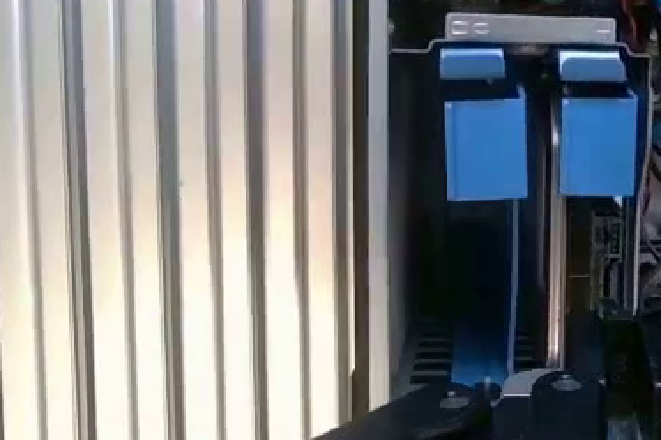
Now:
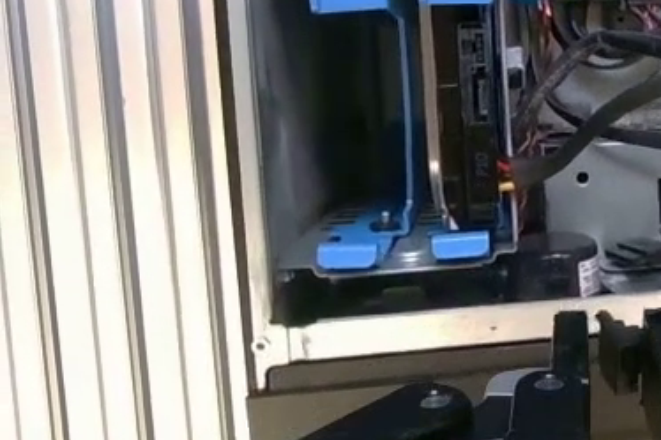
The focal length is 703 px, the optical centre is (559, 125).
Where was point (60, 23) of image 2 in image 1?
[121, 105]
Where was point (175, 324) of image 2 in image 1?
[222, 423]
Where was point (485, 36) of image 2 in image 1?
[621, 226]
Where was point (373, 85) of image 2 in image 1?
[444, 188]
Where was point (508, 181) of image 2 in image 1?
hidden
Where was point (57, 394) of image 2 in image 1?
out of view
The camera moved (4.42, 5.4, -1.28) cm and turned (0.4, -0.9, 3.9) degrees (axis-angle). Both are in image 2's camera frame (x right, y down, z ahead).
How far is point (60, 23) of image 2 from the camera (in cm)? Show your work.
Match in image 1: (121, 105)
Lens distortion: too large to triangulate
Estimated depth ~ 32.5 cm
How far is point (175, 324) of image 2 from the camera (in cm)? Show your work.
Match in image 1: (222, 423)
Lens distortion: small
Without the rotation = (222, 423) rotated by (-0.4, 0.9, -3.9) degrees = (256, 448)
Shift in y = 448 - 324 = 124 px
Pixels from centre = 448 - 125 = 323 px
Depth = (focal length * move down - pixels from centre * move ahead) / shift = (703 * 5.4 - 323 * (-1.28)) / 124 = (3796.2 - (-413.44)) / 124 = 4209.64 / 124 = 33.9 cm
